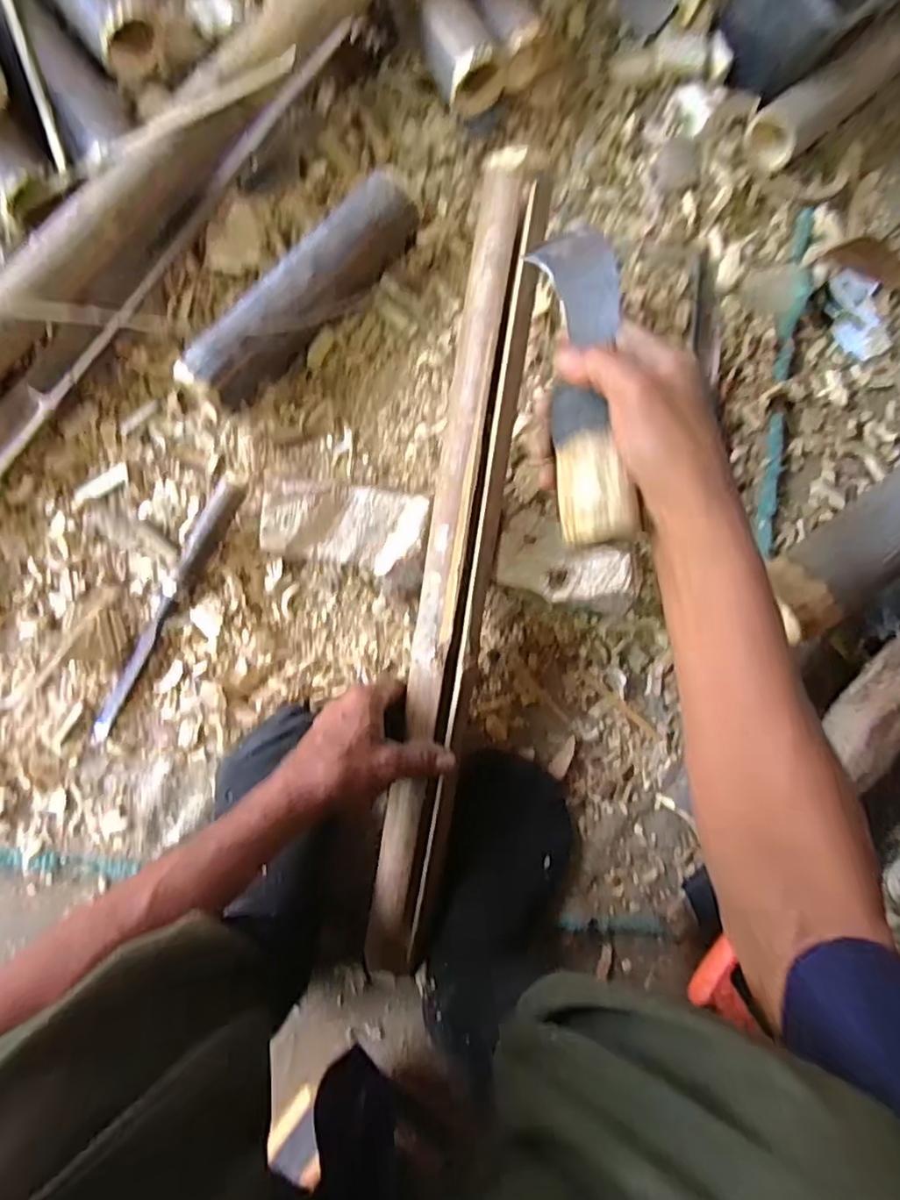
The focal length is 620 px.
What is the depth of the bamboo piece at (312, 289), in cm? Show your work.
Opposite edges: (200, 390), (408, 193)
Real size ~ 25.2 cm
Apparent size = sqrt((408 - 200)**2 + (390 - 193)**2) = 286 px
Distance = focal length * real size / apparent size = 620 * 25.2 / 286 = 54.6 cm
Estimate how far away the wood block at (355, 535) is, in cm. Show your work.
Opposite edges: (260, 514), (425, 541)
Real size ~ 14.6 cm
Apparent size = sqrt((425 - 260)**2 + (541 - 514)**2) = 167 px
Distance = focal length * real size / apparent size = 620 * 14.6 / 167 = 54.2 cm
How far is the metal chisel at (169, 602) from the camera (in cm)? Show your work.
Opposite edges: (237, 481), (93, 731)
Real size ~ 24.9 cm
Apparent size = sqrt((237 - 93)**2 + (731 - 481)**2) = 289 px
Distance = focal length * real size / apparent size = 620 * 24.9 / 289 = 53.4 cm
